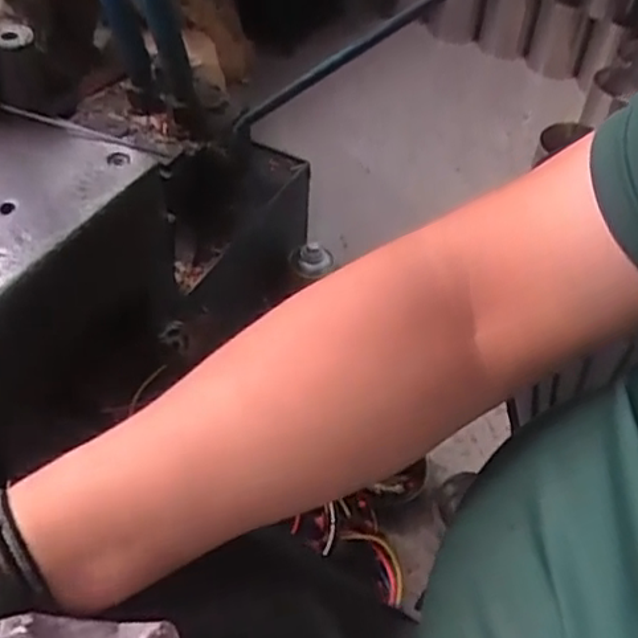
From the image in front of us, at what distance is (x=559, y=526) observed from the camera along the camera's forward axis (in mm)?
347

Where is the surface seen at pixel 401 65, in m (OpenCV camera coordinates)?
(0.151, -0.463, 1.452)

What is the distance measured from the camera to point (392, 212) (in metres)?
1.43

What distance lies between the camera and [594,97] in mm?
1388

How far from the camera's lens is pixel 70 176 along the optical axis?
0.68 m

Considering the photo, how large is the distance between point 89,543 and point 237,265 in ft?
1.89

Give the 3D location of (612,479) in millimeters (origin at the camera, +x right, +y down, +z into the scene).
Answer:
(126, 69, 340)

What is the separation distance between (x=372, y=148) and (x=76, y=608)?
111.6cm

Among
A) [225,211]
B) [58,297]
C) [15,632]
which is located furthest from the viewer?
[225,211]

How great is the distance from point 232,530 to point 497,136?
4.324 feet

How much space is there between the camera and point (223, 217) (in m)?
0.89

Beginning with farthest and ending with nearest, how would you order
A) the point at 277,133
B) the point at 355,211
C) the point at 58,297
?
the point at 355,211, the point at 277,133, the point at 58,297

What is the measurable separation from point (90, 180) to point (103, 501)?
0.38m

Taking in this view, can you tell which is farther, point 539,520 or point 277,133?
point 277,133

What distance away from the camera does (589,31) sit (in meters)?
1.58

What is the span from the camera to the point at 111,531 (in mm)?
365

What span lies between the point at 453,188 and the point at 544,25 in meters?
0.43

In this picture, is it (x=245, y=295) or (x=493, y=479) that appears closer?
(x=493, y=479)

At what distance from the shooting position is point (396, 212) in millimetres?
1432

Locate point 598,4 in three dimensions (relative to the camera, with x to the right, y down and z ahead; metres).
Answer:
(0.545, -0.612, 1.531)

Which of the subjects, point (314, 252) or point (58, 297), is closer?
point (58, 297)

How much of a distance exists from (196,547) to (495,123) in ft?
4.45

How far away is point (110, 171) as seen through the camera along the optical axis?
682 mm
